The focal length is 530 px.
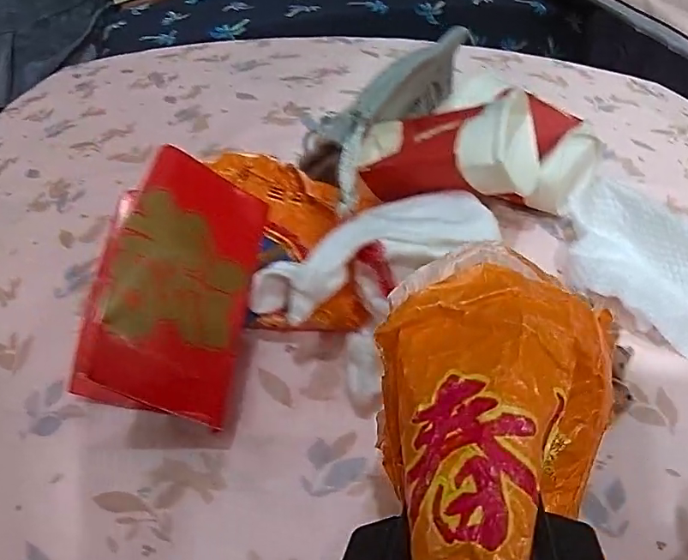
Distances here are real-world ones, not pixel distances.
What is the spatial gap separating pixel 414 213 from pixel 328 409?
0.080 m

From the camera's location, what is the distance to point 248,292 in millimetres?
195

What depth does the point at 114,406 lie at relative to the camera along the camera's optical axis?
0.192 meters

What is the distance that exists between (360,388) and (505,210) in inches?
5.44

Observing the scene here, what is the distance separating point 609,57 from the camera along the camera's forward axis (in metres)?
0.731

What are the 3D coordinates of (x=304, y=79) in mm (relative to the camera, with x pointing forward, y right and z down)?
(375, -35, -149)

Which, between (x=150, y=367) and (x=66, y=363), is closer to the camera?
(x=150, y=367)

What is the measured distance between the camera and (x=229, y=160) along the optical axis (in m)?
0.250

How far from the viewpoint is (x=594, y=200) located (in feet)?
0.795

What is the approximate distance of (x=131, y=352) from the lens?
0.519 ft

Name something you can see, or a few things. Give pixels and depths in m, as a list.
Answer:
- white napkin [659,267]: 0.227 m
- pink floral tablecloth [42,542]: 0.154 m
- red envelope [170,285]: 0.174 m
- orange plastic bag [487,405]: 0.089 m
- grey pouch [402,79]: 0.236 m
- dark blue cloth [333,2]: 0.627 m

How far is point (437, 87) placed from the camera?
27.1 cm

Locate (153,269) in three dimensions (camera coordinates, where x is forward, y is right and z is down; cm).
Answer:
(17.1, -6.5, -0.5)

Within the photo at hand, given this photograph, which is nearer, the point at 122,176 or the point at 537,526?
the point at 537,526

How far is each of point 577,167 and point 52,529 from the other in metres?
0.285

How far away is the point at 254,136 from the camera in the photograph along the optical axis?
31.6 cm

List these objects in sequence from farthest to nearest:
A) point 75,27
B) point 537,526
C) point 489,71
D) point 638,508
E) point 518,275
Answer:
point 75,27 → point 489,71 → point 638,508 → point 518,275 → point 537,526

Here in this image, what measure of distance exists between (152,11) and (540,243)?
0.635 m
